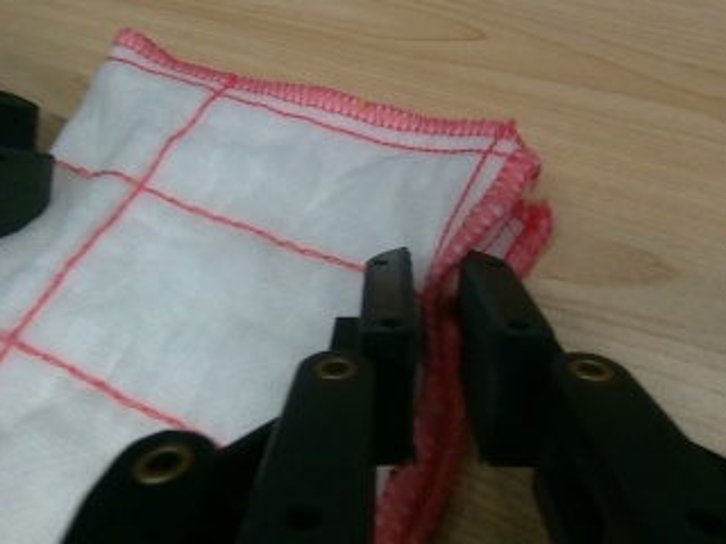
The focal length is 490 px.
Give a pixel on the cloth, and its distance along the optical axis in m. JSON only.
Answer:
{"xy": [246, 205], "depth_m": 0.114}

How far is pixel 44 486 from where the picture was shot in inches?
3.39

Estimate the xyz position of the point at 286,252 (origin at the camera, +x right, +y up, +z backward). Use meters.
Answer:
(-0.016, 0.004, -0.104)

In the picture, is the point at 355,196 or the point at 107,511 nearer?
the point at 107,511

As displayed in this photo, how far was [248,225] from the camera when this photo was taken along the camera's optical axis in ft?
0.362

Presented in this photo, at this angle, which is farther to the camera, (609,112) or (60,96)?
(60,96)

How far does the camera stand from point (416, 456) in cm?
8.1

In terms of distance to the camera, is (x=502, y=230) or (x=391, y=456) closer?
(x=391, y=456)

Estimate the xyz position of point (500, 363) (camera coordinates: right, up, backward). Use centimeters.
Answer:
(2.0, -1.3, -7.0)

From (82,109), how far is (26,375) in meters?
0.085

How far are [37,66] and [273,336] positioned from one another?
15.3 centimetres

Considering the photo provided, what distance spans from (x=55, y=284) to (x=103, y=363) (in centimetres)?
2.5

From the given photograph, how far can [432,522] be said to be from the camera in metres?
0.081

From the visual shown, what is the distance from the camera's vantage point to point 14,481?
0.285ft

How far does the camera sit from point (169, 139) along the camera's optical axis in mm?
128

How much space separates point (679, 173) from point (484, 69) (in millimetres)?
63

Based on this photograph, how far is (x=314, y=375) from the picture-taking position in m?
0.067

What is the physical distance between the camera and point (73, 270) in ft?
0.356
